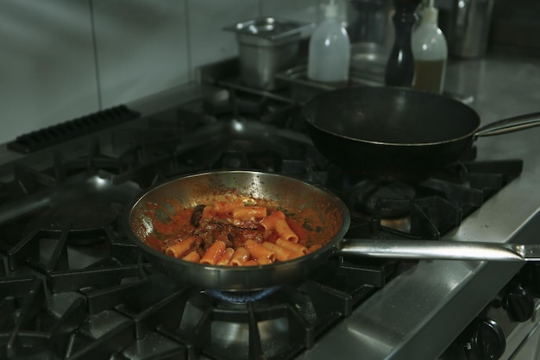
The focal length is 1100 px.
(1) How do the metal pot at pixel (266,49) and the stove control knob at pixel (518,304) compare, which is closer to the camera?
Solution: the stove control knob
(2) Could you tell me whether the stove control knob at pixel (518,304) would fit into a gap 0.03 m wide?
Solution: no
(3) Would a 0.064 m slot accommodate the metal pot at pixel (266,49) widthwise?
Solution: no
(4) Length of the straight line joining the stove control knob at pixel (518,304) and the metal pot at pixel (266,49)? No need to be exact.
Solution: approximately 0.8 m
